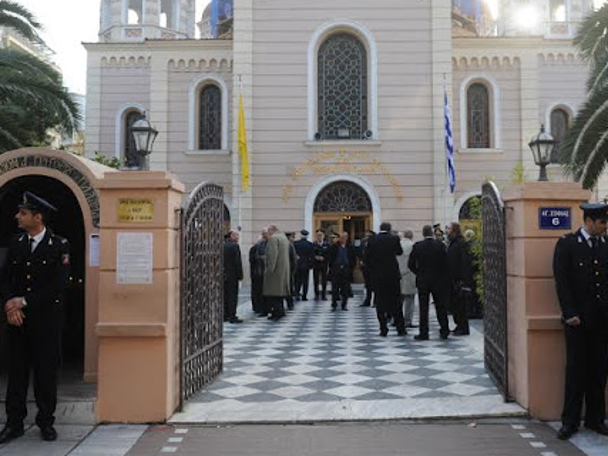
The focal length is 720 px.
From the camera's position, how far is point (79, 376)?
771 cm

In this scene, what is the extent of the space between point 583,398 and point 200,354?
3802 mm

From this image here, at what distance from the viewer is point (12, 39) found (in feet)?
217

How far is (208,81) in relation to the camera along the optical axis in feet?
81.3

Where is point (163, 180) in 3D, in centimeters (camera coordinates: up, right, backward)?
(43, -126, -659)

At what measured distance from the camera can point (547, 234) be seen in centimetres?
644

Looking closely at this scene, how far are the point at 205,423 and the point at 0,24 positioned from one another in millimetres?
8619

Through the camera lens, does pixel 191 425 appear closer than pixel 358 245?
Yes

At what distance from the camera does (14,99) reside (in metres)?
13.4

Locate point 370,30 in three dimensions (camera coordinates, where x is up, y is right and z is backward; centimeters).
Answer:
(615, 209, -2241)

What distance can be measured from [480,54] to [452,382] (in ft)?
59.3

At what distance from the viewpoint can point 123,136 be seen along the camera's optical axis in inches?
1057

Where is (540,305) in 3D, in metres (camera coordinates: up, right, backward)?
(-0.70, 2.14, -6.44)

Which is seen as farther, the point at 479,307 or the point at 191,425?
the point at 479,307

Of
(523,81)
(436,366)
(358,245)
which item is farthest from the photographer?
(523,81)

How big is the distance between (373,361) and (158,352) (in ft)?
11.9

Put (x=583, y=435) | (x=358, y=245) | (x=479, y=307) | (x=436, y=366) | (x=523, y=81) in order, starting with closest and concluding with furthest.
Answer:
(x=583, y=435) → (x=436, y=366) → (x=479, y=307) → (x=358, y=245) → (x=523, y=81)

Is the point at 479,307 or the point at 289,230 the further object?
the point at 289,230

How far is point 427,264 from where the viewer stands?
11056 millimetres

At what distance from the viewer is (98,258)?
22.6ft

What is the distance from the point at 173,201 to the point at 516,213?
3.21 meters

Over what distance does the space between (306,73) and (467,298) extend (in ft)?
36.7

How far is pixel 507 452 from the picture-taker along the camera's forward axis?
18.2 ft
